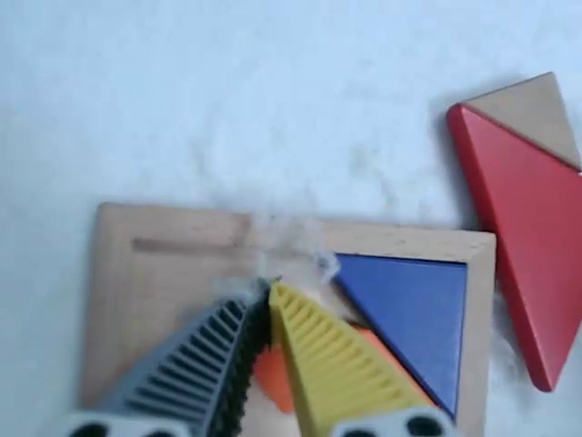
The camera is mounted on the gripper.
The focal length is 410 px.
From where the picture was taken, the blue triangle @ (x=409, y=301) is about 12.6 cm away.
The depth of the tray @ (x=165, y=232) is 12.4 cm.
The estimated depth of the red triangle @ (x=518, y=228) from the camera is 12.9 cm.
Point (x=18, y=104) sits 12.1 cm from the camera.
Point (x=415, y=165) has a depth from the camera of 13.5 cm.
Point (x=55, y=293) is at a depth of 12.0 cm.
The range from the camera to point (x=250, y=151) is 12.9 cm.
